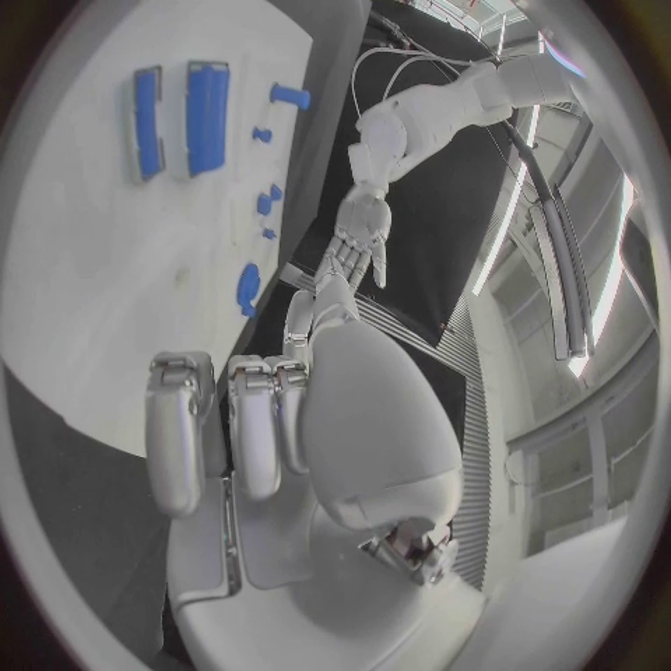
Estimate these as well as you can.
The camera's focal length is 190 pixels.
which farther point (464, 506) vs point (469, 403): point (469, 403)
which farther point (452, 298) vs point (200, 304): point (452, 298)
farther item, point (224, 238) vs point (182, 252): point (224, 238)
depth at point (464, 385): 115.2 cm
